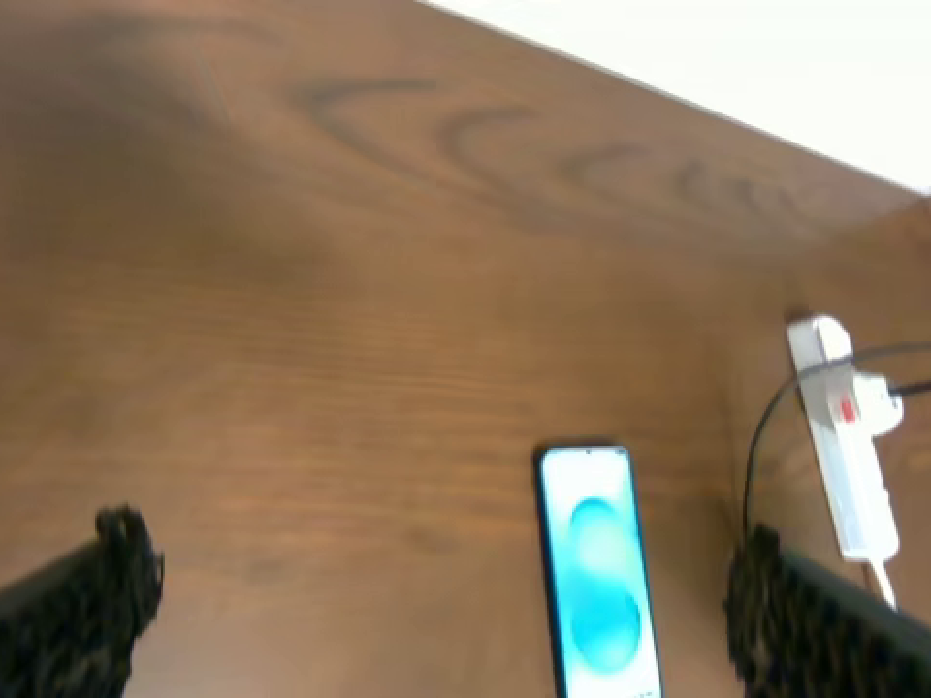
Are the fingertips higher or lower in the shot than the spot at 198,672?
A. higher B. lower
A
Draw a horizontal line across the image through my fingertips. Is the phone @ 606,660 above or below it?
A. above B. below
B
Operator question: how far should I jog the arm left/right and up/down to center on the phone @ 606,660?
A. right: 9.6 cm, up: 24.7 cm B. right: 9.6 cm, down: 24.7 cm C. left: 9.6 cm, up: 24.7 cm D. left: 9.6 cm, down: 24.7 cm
B
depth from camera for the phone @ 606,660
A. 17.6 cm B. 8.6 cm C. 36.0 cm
C
